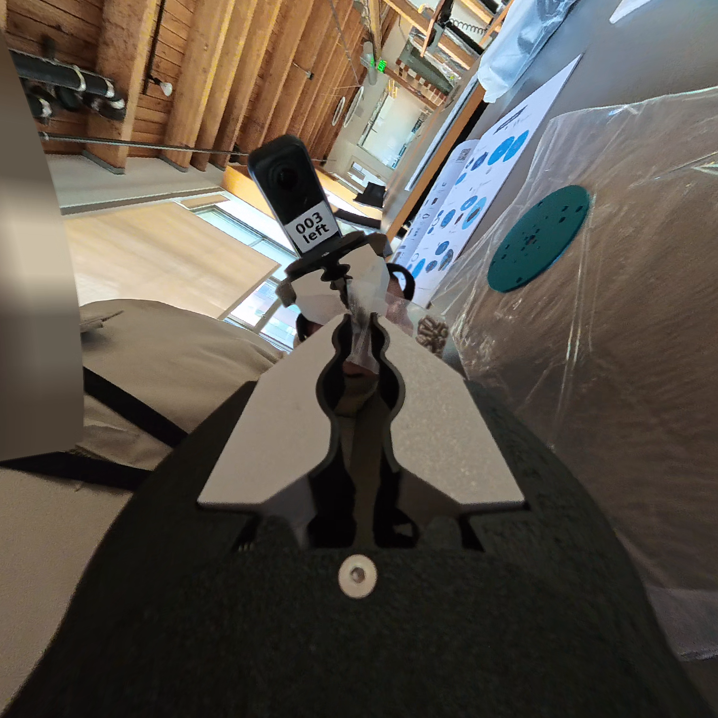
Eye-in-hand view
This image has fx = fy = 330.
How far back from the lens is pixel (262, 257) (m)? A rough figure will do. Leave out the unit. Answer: 3.82
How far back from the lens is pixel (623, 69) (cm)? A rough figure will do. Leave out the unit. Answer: 22
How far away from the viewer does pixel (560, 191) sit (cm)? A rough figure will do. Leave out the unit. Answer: 22
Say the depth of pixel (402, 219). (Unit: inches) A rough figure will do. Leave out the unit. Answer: 43
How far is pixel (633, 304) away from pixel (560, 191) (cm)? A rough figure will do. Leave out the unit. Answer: 14
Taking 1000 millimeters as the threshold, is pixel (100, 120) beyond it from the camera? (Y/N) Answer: Y.
